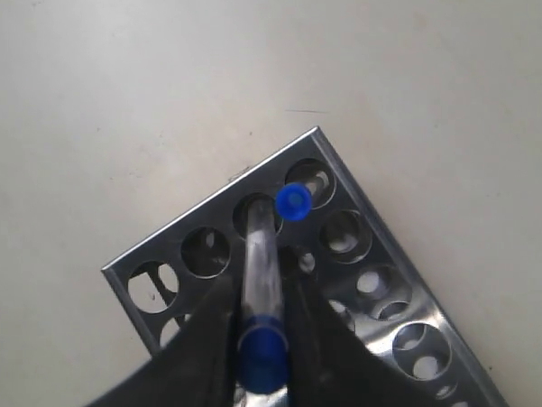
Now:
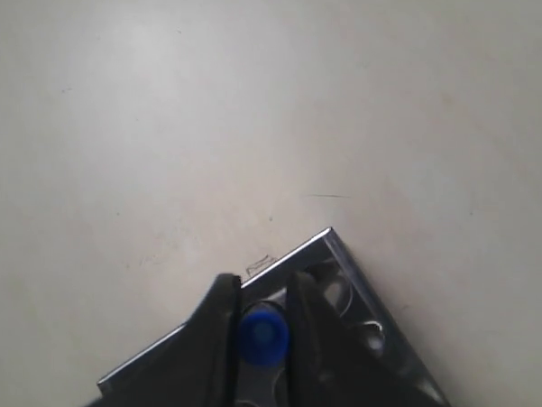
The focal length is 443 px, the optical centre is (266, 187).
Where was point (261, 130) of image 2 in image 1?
[241, 46]
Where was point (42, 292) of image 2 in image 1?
[26, 206]
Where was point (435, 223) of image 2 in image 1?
[401, 135]
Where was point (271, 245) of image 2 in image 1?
[251, 158]
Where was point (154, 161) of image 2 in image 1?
[133, 77]
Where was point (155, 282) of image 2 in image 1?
[140, 194]
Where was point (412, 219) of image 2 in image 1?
[381, 132]
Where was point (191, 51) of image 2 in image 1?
out of view
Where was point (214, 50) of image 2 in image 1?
out of view
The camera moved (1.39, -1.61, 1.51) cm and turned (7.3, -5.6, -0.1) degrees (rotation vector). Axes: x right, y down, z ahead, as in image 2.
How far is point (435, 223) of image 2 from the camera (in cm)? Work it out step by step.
Same point in image 1: (401, 135)
Lens distortion: small
Without the rotation = (401, 135) rotated by (-7.3, 5.6, 0.1) degrees = (449, 191)
Parallax in y = 191 - 223 = -32 px
Pixels from centre = 191 - 187 = 4 px
Depth = (focal length · move down - pixels from centre · move ahead) / parallax = (443 · (-1.61) - 4 · 1.51) / (-32) = (-713.23 - 6.04) / (-32) = -719.27 / (-32) = 22.5 cm
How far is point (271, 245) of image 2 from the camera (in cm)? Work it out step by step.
Same point in image 1: (251, 158)
Lens distortion: small
Without the rotation = (251, 158) rotated by (-7.3, 5.6, 0.1) degrees = (294, 215)
Parallax in y = 215 - 245 = -30 px
Pixels from centre = 215 - 187 = 28 px
Depth = (focal length · move down - pixels from centre · move ahead) / parallax = (443 · (-1.61) - 28 · 1.51) / (-30) = (-713.23 - 42.28) / (-30) = -755.51 / (-30) = 25.2 cm
